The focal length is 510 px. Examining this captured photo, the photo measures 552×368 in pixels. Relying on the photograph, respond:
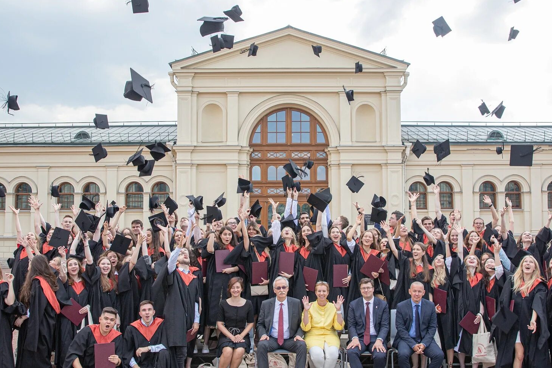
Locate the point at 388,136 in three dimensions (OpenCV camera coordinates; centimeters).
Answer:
(519, -218, 2345)

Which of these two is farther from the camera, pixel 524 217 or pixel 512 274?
pixel 524 217

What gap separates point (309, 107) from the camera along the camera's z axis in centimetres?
2380

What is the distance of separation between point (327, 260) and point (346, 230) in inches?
78.0

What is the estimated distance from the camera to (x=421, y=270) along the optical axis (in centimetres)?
743

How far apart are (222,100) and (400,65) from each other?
8.36 metres

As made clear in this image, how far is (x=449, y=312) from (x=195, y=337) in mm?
3727

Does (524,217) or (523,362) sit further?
(524,217)

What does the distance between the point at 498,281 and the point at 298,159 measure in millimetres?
16962

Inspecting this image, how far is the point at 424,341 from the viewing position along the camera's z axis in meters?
6.81

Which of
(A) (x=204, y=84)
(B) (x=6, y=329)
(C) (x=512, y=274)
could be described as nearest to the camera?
(B) (x=6, y=329)

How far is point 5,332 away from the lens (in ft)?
20.1

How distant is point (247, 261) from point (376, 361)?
2.48 metres

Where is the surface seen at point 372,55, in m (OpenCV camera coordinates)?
(4.47, -5.88, 23.63)

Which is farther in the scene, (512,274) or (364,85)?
(364,85)

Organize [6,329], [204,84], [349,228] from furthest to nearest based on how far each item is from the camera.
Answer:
[204,84], [349,228], [6,329]

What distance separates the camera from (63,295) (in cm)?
659

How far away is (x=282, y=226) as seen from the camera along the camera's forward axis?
8387mm

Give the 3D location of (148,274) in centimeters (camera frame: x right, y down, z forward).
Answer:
(-178, 127, 704)

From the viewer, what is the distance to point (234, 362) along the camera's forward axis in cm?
671

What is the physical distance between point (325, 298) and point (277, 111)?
17.8 meters

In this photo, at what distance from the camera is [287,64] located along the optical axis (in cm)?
2387

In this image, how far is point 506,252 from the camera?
826 centimetres
